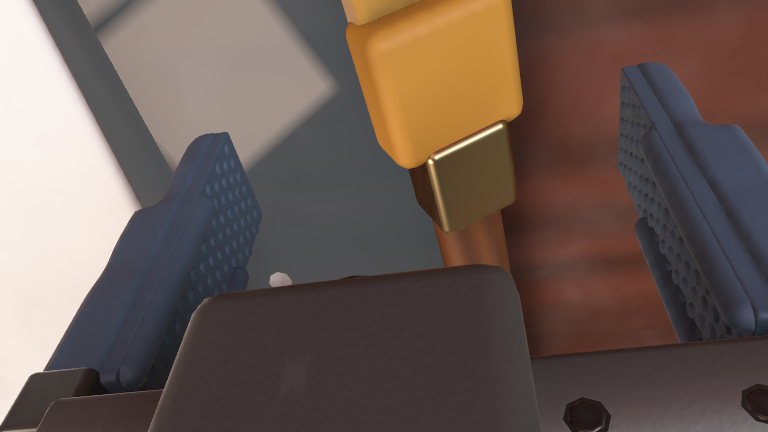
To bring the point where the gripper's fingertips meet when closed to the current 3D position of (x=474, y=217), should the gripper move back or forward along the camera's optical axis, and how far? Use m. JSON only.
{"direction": "forward", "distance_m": 0.077}

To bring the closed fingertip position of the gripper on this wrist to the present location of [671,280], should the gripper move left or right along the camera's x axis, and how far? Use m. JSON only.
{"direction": "right", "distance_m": 0.045}

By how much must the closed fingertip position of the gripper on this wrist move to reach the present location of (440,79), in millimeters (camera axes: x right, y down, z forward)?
(8, -26, 41)

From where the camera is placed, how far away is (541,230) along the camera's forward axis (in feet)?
0.933

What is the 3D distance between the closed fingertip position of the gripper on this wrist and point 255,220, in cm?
4.9

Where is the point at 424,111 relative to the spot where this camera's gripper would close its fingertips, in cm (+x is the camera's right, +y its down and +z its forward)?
(0.3, -1.7, 4.5)

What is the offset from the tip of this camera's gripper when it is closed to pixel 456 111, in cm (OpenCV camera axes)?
(1.4, -1.8, 5.0)

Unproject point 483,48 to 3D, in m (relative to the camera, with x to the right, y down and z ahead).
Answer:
(0.032, -0.054, 0.199)

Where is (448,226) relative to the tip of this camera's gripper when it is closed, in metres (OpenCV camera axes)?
(0.014, 0.021, 0.075)

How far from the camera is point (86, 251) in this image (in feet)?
0.868

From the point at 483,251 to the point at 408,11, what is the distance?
109mm

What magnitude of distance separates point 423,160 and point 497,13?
53 mm

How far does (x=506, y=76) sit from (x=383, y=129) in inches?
1.78

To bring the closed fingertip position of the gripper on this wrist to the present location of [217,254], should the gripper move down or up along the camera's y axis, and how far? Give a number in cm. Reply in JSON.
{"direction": "down", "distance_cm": 2.6}

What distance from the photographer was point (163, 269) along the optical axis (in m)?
0.118

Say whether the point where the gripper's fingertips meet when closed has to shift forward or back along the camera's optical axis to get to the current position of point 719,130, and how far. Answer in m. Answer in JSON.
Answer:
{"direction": "back", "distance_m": 0.043}

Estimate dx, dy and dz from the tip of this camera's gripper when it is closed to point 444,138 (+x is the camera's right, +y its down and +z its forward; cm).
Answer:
(1.1, -0.9, 5.4)

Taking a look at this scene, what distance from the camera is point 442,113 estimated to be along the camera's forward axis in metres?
0.205

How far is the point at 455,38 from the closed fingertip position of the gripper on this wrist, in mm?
53

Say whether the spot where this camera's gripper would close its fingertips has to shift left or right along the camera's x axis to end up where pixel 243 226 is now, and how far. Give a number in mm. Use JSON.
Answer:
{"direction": "left", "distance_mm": 46}
